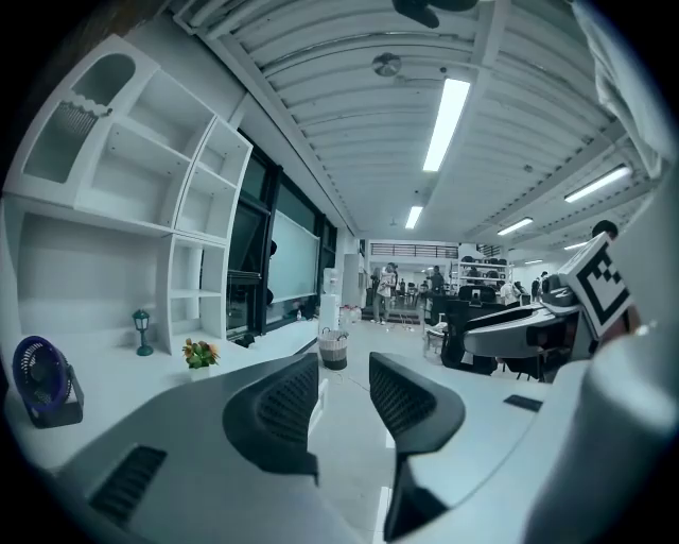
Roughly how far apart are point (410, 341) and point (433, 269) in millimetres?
2593

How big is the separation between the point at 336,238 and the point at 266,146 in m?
2.96

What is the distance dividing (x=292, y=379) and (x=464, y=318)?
1435mm

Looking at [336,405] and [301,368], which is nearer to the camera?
[301,368]

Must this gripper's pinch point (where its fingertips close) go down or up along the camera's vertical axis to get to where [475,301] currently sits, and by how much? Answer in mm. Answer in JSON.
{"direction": "down", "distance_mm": 146}

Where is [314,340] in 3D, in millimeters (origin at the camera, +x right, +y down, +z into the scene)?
(-491, 1150, 2686)

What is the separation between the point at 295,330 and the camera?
7.085 feet

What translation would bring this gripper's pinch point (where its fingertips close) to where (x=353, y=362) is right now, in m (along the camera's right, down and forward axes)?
(0.144, 1.135, 1.906)

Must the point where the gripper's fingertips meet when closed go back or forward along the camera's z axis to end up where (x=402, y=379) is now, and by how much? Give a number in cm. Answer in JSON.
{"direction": "back", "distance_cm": 4.2}

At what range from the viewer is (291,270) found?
2478 mm

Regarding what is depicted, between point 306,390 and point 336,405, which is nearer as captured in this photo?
point 306,390

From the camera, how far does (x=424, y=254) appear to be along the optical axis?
4532 mm

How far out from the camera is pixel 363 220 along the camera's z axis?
14.058ft

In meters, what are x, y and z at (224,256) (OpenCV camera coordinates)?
(-0.601, -0.094, 0.709)

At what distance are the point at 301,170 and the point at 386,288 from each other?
312.8cm

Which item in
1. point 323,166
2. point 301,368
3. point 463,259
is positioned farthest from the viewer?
point 463,259

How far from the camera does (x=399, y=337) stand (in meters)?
3.07

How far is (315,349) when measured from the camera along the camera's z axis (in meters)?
2.42

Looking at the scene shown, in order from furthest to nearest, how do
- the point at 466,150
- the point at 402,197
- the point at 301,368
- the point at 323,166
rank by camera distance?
the point at 402,197 → the point at 323,166 → the point at 466,150 → the point at 301,368

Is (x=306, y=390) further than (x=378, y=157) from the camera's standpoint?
No

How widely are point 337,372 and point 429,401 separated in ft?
6.68

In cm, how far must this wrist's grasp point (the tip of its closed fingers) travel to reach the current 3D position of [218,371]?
64.2

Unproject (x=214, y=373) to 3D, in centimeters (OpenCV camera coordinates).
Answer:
(-45.3, 34.9, 42.8)

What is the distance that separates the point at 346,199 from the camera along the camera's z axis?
3.25m

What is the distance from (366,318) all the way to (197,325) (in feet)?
12.98

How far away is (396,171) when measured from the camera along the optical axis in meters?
2.23

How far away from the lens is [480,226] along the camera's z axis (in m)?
3.51
